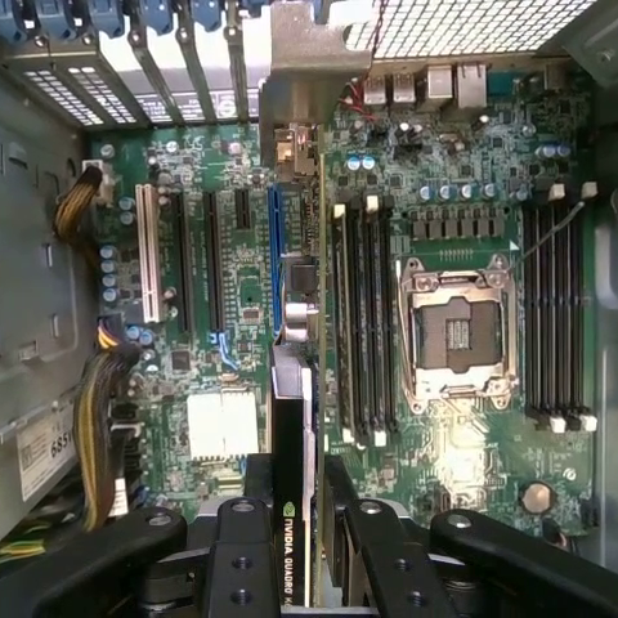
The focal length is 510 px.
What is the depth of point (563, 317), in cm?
33.1
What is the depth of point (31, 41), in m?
0.211
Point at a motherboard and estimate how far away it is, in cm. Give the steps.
Pixel: (457, 376)
Opposite edges: (102, 308), (593, 302)
Span in the image = √((593 - 102)² + (308 - 302)²) = 491 px
Physical span ≈ 32.1 cm
Depth = focal length × physical span / span in the image = 510 × 32.1 / 491 = 33.3 cm
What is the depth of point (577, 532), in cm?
34.3
